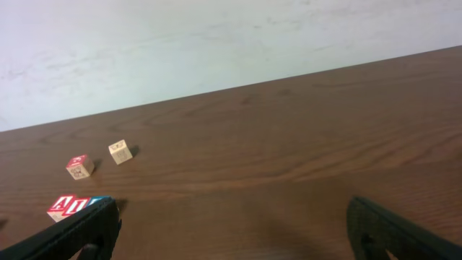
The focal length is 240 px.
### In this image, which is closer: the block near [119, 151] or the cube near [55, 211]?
The closer one is the cube.

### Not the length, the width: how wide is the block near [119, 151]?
0.030 meters or so.

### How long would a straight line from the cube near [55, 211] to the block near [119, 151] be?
My estimate is 0.134 meters.

